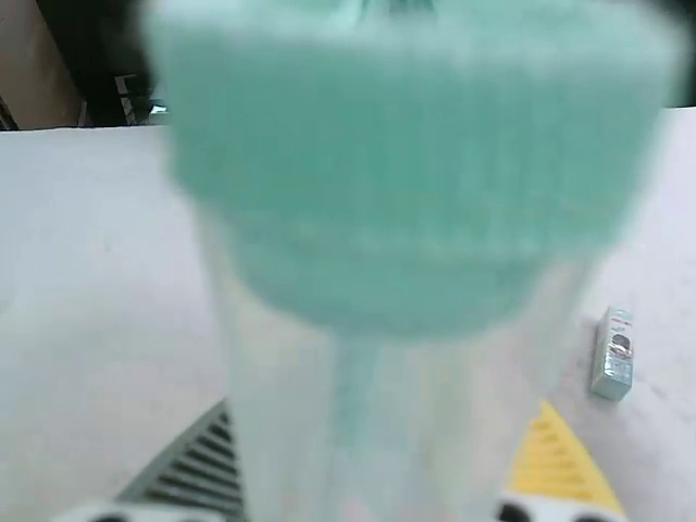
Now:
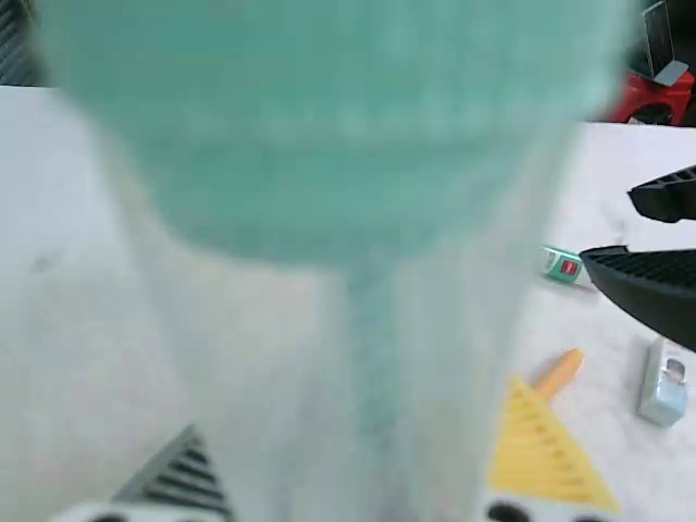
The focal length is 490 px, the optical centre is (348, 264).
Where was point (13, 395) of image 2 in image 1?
out of view
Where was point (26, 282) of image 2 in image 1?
out of view
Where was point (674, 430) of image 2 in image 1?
[624, 402]
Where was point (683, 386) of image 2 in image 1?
[629, 359]
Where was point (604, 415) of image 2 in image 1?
[559, 396]
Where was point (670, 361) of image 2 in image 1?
[616, 337]
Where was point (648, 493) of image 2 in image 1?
[607, 464]
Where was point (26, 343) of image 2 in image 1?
out of view
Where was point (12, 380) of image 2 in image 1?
out of view
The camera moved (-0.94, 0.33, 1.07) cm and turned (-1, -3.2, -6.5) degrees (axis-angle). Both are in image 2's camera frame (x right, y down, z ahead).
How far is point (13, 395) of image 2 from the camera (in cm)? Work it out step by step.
In image 1: out of view, so can't triangulate
Depth ≈ 23.7 cm
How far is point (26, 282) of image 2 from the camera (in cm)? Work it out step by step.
In image 1: out of view, so can't triangulate
Depth ≈ 28.5 cm
